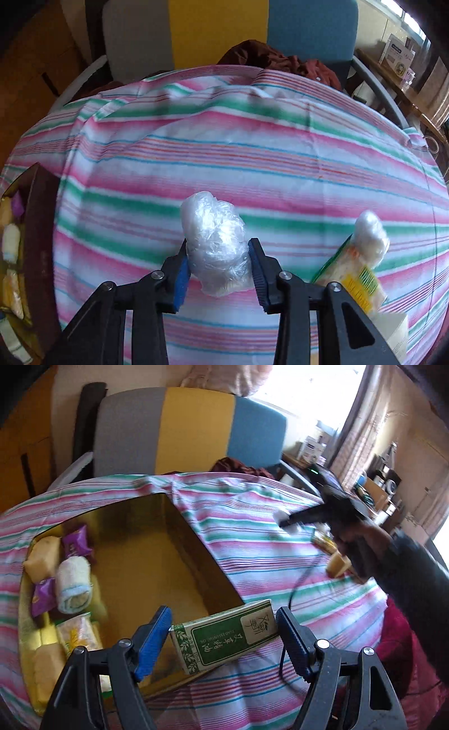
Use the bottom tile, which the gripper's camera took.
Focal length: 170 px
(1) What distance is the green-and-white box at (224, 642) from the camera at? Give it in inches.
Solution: 3.8 inches
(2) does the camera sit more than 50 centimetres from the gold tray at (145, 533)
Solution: no
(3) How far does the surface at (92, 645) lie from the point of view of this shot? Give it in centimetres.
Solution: 13.0 centimetres
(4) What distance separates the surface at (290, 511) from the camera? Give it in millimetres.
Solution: 463 millimetres
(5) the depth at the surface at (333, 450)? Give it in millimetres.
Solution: 1130 millimetres
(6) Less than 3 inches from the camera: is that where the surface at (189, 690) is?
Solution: no
